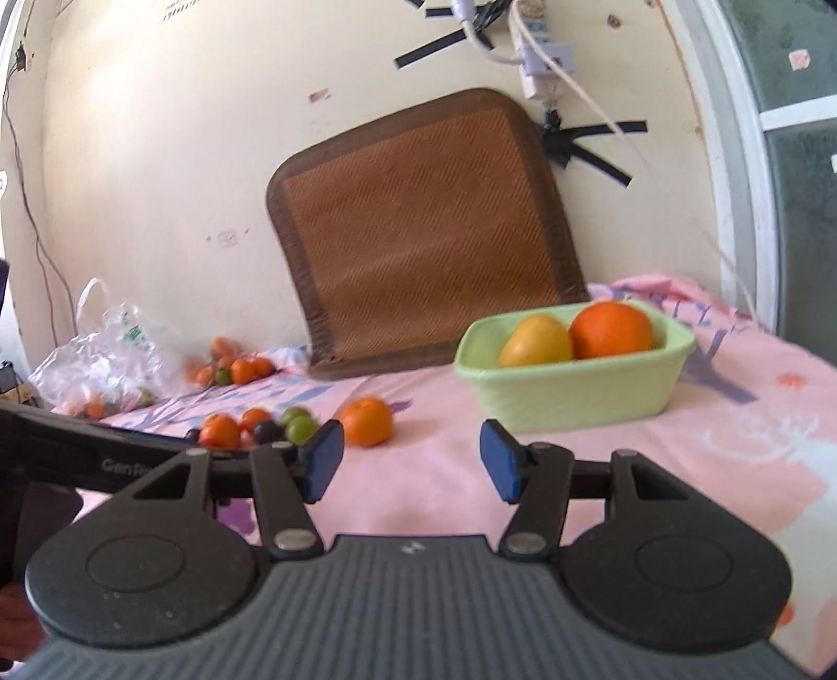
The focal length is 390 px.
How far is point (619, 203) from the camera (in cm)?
45.7
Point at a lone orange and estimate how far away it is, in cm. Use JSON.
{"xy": [366, 421], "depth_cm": 27.6}
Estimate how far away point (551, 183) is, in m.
0.45
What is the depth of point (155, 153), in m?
0.53
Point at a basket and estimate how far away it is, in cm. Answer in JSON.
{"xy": [576, 397], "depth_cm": 23.0}
